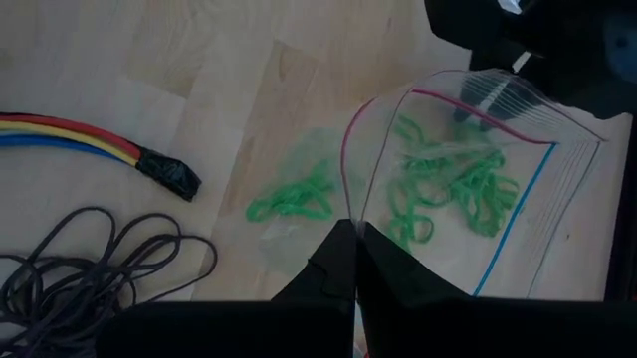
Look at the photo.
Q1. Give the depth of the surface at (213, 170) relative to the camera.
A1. 224 mm, roughly.

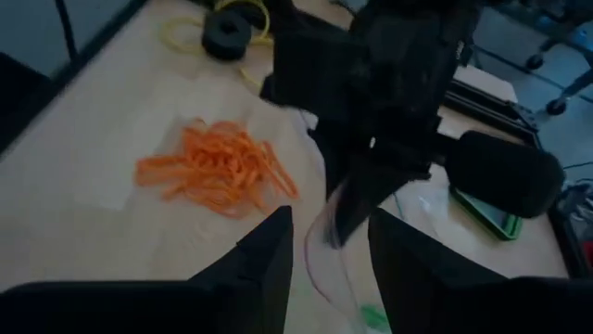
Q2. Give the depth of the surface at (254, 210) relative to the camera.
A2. 337 mm, roughly.

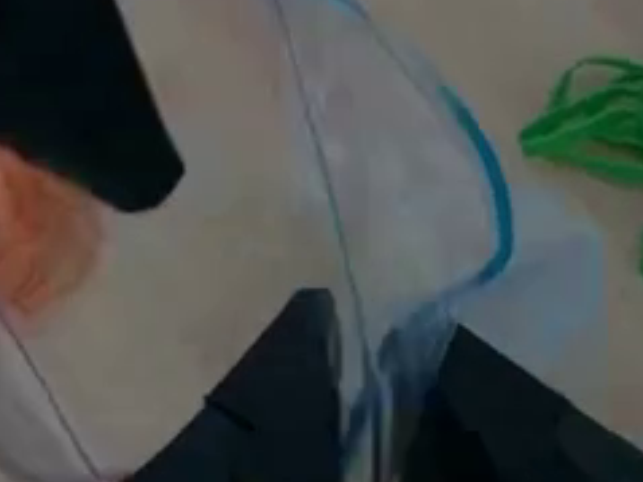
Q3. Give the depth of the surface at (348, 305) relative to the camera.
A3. 284 mm, roughly.

